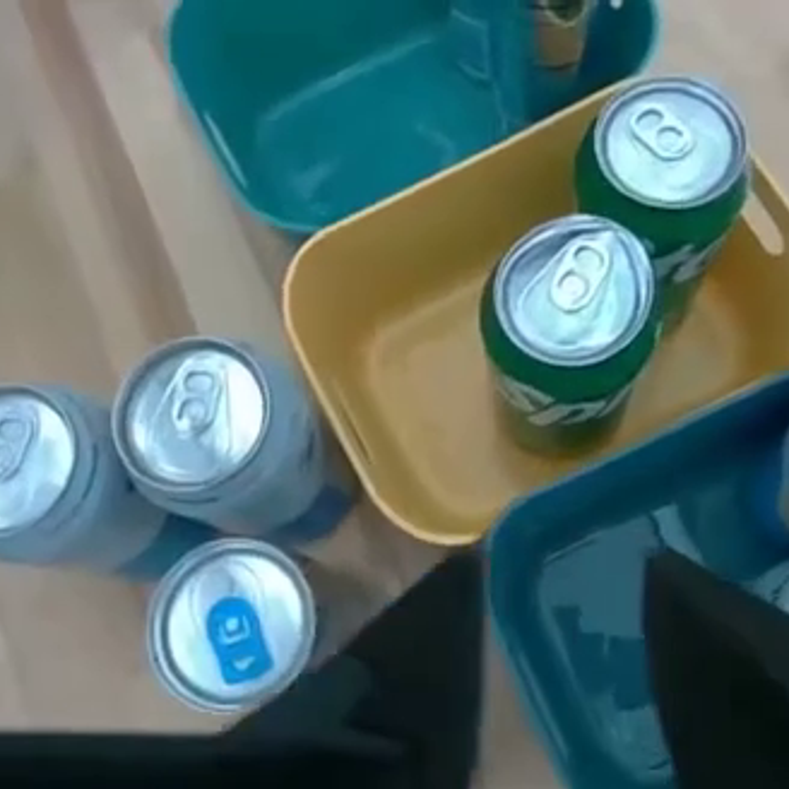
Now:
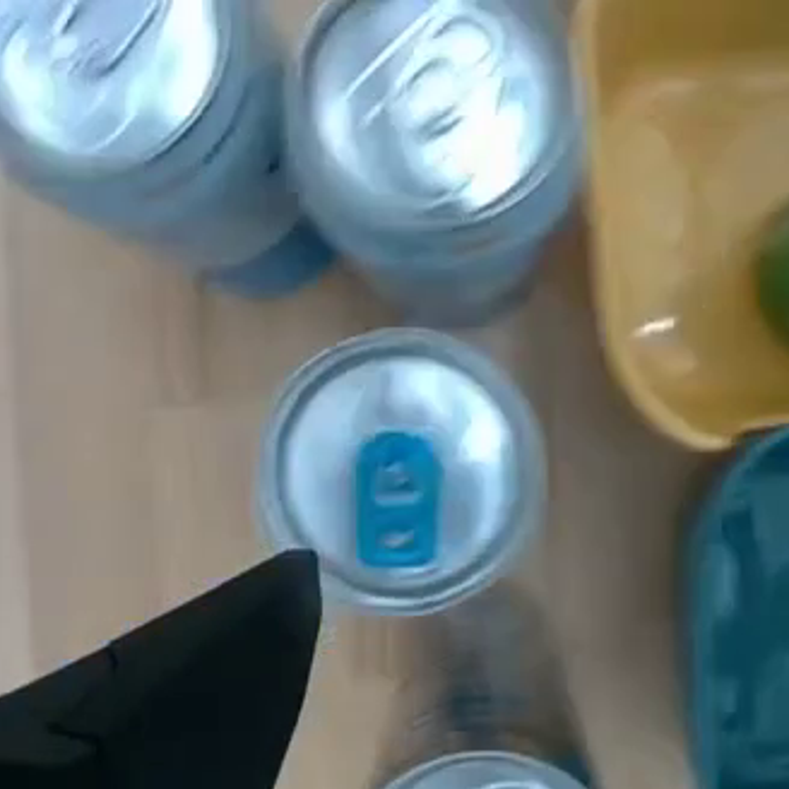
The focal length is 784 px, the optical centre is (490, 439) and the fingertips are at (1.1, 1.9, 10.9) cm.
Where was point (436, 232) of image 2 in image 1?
[222, 483]
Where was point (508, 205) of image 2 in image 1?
[254, 453]
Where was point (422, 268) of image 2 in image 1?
[225, 507]
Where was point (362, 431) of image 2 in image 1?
[204, 608]
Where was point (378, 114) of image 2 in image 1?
[169, 433]
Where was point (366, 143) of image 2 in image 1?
[167, 451]
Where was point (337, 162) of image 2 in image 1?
[154, 466]
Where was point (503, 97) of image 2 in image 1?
[232, 400]
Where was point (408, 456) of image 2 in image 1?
[234, 612]
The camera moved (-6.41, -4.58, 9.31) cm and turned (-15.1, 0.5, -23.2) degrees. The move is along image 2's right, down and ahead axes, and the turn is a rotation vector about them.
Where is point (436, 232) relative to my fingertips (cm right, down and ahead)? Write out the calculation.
Match in image 1: (222, 483)
Lens distortion: small
Corrected for the turn = (222, 483) rotated by (15.1, -0.5, 23.2) degrees = (251, 163)
Shift in x = 251 − 436 = -185 px
Pixels from centre = 251 − 490 = -239 px
Depth = (focal length × move right − pixels from centre × move ahead) / shift = (784 × (-6.41) − (-239) × 9.31) / (-185) = (-5025.44 − (-2225.09)) / (-185) = -2800.35 / (-185) = 15.1 cm
Right of the camera = (x − centre x) × depth / focal length = (436 − 490) × 15.1 / 784 = -1.0 cm
Down from the camera = (y − centre y) × depth / focal length = (232 − 439) × 15.1 / 784 = -4.0 cm
Offset = (right, down, depth) − fingertips = (-1.0, -4.0, 15.1) − (1.1, 1.9, 10.9) = (-2.1, -5.9, 4.2) cm
Is that point where the fingertips would close? no
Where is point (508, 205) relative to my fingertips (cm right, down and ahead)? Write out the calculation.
Match in image 1: (254, 453)
Lens distortion: small
Corrected for the turn = (254, 453) rotated by (15.1, -0.5, 23.2) degrees = (293, 146)
Shift in x = 293 − 508 = -215 px
Pixels from centre = 293 − 490 = -197 px
Depth = (focal length × move right − pixels from centre × move ahead) / shift = (784 × (-6.41) − (-197) × 9.31) / (-215) = (-5025.44 − (-1834.07)) / (-215) = -3191.37 / (-215) = 14.8 cm
Right of the camera = (x − centre x) × depth / focal length = (508 − 490) × 14.8 / 784 = 0.3 cm
Down from the camera = (y − centre y) × depth / focal length = (205 − 439) × 14.8 / 784 = -4.4 cm
Offset = (right, down, depth) − fingertips = (0.3, -4.4, 14.8) − (1.1, 1.9, 10.9) = (-0.8, -6.3, 3.9) cm
Is that point where the fingertips would close? no
